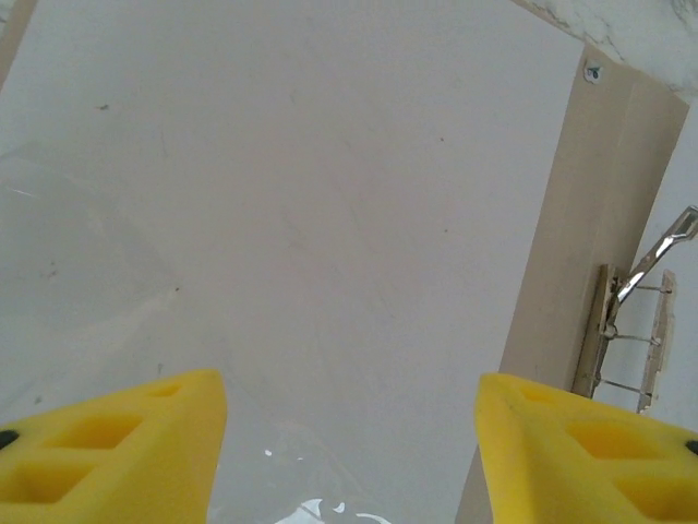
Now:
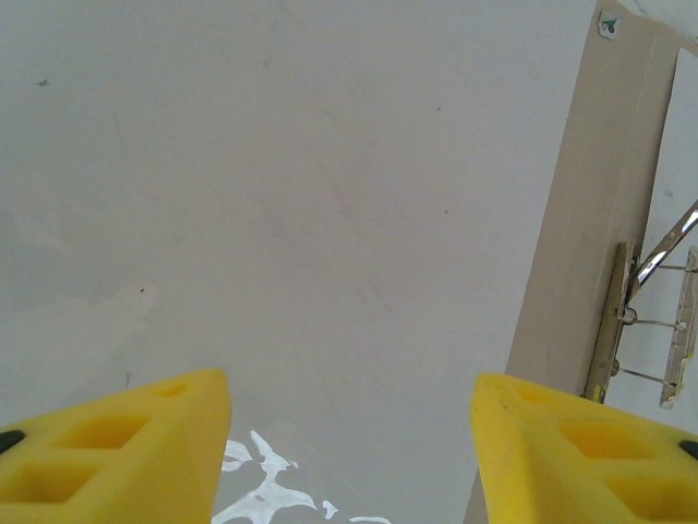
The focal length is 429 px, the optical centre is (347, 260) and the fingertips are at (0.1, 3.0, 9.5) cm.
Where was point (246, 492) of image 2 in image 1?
[257, 484]
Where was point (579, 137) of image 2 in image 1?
[567, 168]
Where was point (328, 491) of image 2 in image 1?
[334, 485]
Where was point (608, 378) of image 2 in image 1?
[591, 388]
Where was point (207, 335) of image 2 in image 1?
[227, 332]
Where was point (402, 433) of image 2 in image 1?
[403, 433]
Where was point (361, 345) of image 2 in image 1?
[366, 347]
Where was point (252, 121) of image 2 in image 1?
[278, 144]
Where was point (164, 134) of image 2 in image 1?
[202, 153]
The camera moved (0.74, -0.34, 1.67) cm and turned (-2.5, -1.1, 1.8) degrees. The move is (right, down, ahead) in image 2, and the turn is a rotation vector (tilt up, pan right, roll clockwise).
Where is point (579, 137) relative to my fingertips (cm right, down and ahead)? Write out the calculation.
Match in image 1: (567, 168)
Lens distortion: small
Corrected for the turn = (567, 168) rotated by (2.5, 1.1, -1.8) degrees = (577, 140)
Shift in y = 140 − 137 = 3 px, too small to triangulate
Depth by eye ≈ 19.1 cm
Right of the camera ≈ 10.5 cm
Down from the camera ≈ -5.5 cm
Offset = (right, down, depth) − fingertips = (10.5, -5.5, 19.1) − (0.1, 3.0, 9.5) = (10.4, -8.5, 9.6) cm
Between the fingers? no
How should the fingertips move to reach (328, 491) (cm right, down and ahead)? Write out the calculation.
Match in image 1: (334, 485)
Lens distortion: small
Corrected for the turn = (334, 485) rotated by (2.5, 1.1, -1.8) degrees = (349, 462)
Shift in y = 462 − 491 = -29 px
Pixels from centre = 462 − 260 = 202 px
Depth = (focal length × move down − pixels from centre × move ahead) ÷ shift = (429 × (-0.34) − 202 × 1.67) ÷ (-29) = (-145.86 − 337.34) ÷ (-29) = -483.2 ÷ (-29) = 16.7 cm
Right of the camera = (x − centre x) × depth ÷ focal length = (328 − 347) × 16.7 ÷ 429 = -0.7 cm
Down from the camera = (y − centre y) × depth ÷ focal length = (491 − 260) × 16.7 ÷ 429 = 9.0 cm
Offset = (right, down, depth) − fingertips = (-0.7, 9.0, 16.7) − (0.1, 3.0, 9.5) = (-0.8, 6.0, 7.2) cm
Between the fingers? no
